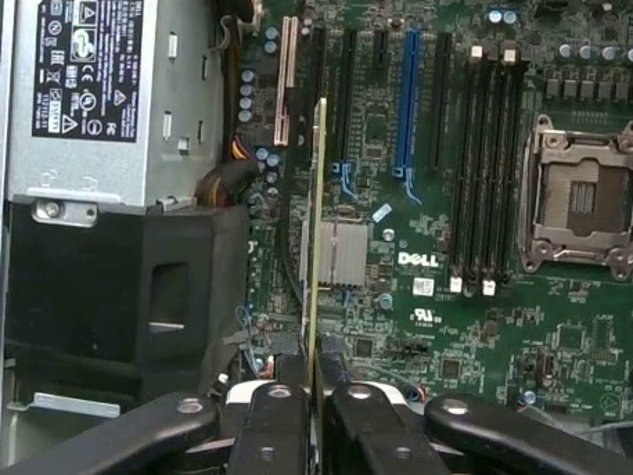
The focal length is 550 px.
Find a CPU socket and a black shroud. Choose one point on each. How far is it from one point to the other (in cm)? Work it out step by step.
CPU socket: pixel (585, 198), depth ≈ 35.0 cm
Black shroud: pixel (122, 295), depth ≈ 24.2 cm
Offset in the image plane ≈ 27.1 cm
Depth offset = 35.0 - 24.2 = 10.8 cm
Distance = √(offset in the image plane² + depth offset²) = √(27.1² + 10.8²) = 29.2 cm
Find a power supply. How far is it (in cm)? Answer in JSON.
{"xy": [103, 72], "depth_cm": 24.3}
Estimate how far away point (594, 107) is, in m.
0.350
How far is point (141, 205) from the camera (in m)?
0.243
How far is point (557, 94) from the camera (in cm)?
35.0
